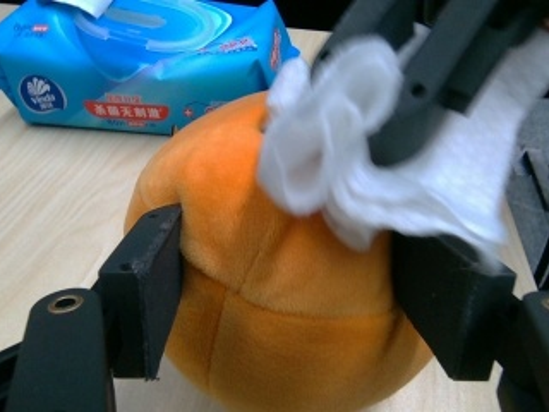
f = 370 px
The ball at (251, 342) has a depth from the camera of 8.3cm.
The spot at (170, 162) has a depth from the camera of 9.2cm.
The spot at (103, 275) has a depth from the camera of 6.5cm.
